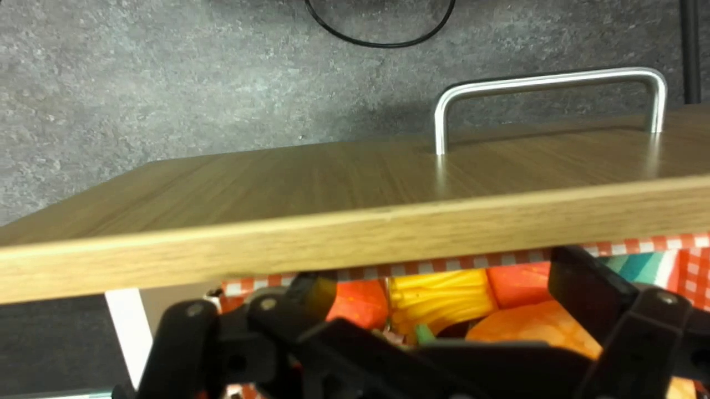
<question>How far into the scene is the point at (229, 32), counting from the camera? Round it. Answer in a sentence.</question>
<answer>The point at (229, 32) is at a depth of 91 cm.</answer>
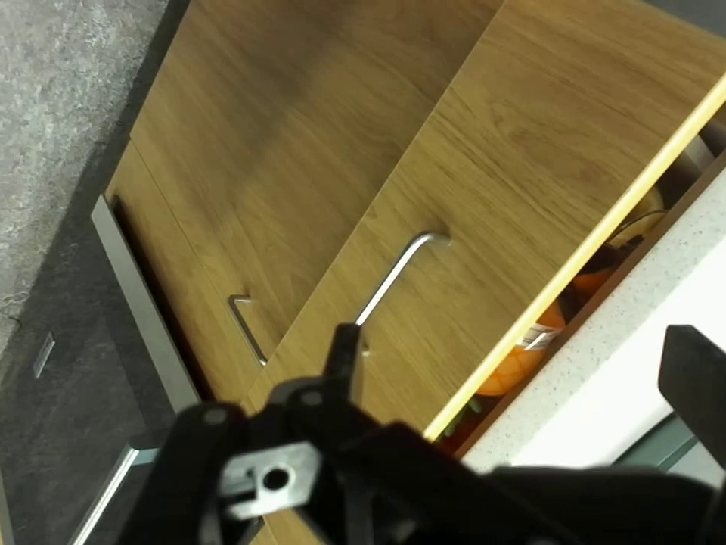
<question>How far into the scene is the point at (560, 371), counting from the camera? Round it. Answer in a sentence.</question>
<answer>The point at (560, 371) is at a depth of 35 cm.</answer>
